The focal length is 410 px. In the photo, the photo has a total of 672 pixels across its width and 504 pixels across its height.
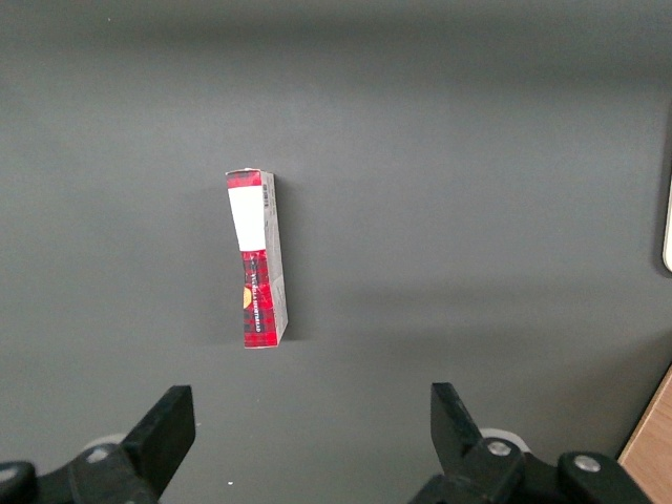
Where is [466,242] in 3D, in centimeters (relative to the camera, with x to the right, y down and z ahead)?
(16.7, -2.0, 53.1)

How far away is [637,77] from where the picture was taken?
0.494 m

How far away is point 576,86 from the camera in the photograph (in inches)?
19.50

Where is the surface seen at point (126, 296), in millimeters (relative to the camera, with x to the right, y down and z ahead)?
(-285, 52, 544)

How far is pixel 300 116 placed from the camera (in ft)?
1.649

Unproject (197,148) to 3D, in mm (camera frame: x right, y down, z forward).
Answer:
(-177, -137, 509)

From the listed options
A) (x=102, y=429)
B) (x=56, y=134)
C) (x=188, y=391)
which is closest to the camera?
(x=188, y=391)

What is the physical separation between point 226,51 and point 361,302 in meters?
0.356

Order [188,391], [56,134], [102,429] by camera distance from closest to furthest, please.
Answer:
1. [188,391]
2. [56,134]
3. [102,429]

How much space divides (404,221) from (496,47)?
0.765 feet

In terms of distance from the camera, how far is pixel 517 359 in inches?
22.18

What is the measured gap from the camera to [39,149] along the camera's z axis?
51.1 centimetres

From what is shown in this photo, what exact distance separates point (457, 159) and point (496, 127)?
6.0cm

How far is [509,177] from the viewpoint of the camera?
0.515 m

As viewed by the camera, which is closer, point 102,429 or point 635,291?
point 635,291

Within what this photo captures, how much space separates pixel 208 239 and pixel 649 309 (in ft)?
1.967

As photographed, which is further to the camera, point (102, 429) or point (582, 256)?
point (102, 429)

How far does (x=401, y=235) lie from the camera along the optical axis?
53.0 centimetres

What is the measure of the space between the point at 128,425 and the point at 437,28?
70.6cm

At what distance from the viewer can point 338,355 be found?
0.561m

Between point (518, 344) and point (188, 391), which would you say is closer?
point (188, 391)

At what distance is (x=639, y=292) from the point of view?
1.790 feet

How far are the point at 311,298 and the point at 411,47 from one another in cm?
33.6
